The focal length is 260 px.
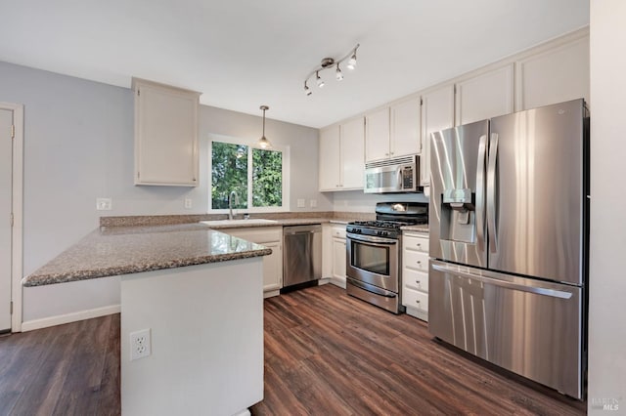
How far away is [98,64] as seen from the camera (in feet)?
7.73

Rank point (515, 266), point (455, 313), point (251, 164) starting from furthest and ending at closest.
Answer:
point (251, 164) → point (455, 313) → point (515, 266)

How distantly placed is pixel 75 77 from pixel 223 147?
1.57 metres

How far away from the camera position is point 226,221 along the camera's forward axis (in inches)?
130

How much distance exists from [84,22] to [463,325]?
3497mm

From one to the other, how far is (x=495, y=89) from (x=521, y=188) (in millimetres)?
1090

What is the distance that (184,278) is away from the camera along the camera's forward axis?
1227 millimetres

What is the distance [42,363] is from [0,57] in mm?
2566

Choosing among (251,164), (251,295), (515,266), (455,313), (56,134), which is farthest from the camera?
(251,164)

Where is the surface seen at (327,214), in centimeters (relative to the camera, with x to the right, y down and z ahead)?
(24, 11, 450)

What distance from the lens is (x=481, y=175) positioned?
6.16 feet

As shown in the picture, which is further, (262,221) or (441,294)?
(262,221)

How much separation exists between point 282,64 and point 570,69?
7.27 feet

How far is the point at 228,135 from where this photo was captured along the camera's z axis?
3.54m

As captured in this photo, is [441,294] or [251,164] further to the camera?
[251,164]

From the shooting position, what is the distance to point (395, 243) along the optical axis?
2766 millimetres

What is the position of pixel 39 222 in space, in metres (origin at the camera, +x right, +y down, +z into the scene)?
(-2.58, 0.13, 2.47)

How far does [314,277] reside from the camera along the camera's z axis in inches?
143

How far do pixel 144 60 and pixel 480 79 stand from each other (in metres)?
2.99

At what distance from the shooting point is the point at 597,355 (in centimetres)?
121

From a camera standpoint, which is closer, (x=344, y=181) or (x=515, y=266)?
(x=515, y=266)

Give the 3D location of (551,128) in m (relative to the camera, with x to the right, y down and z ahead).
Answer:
(1.45, -0.49, 1.60)

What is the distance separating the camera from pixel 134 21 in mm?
1792
